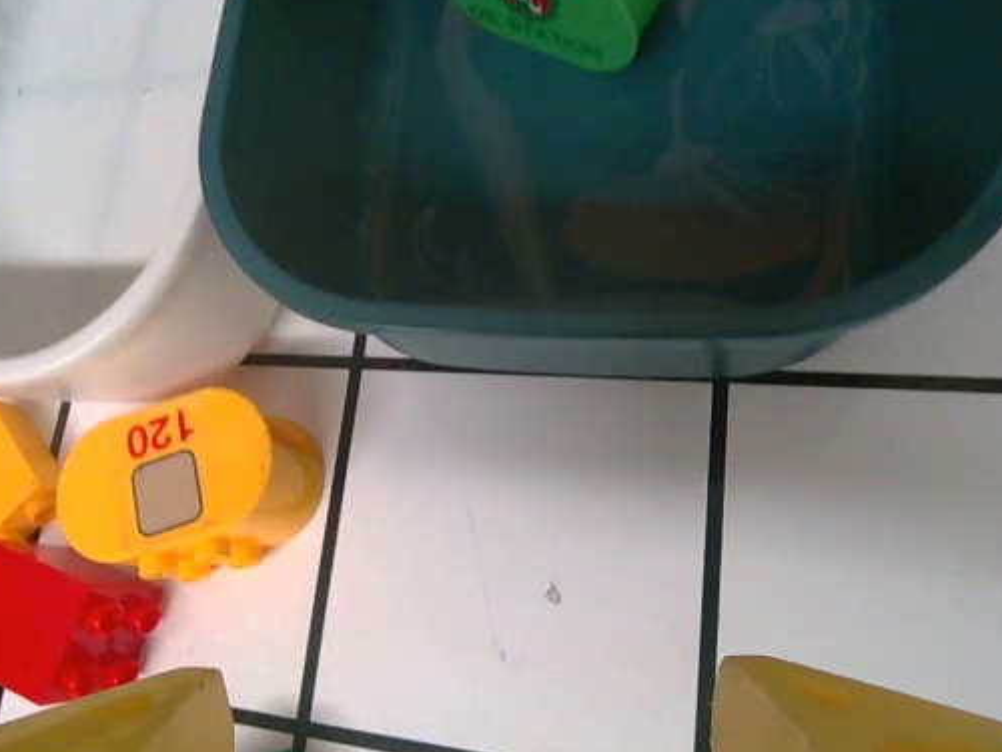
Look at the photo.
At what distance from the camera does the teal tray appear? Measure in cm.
20.5 centimetres.
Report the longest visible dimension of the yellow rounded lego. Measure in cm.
6.8 centimetres.
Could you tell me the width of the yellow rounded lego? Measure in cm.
4.4 centimetres.
